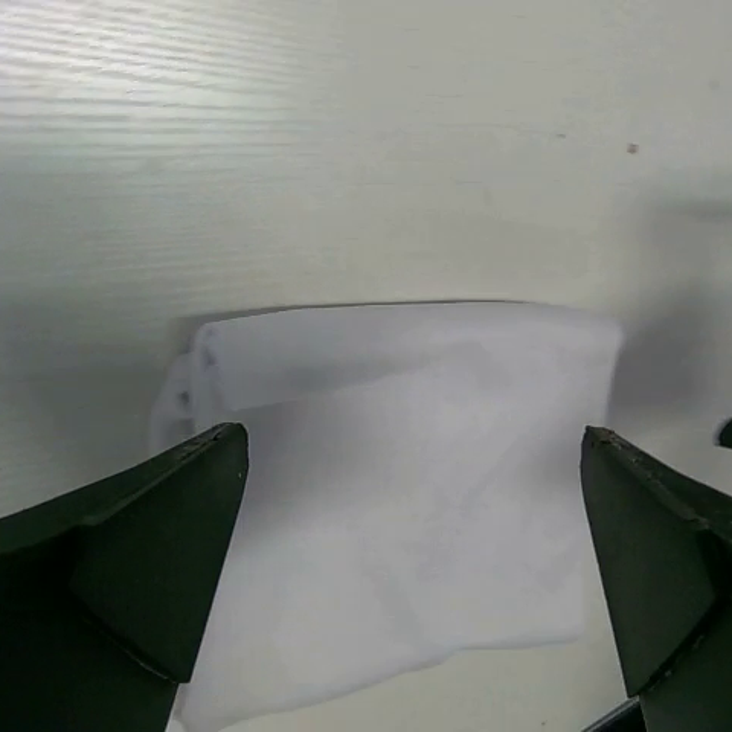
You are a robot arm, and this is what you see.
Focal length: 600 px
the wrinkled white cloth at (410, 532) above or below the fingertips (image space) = below
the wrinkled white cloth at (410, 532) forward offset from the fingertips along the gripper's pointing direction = 2.3 inches
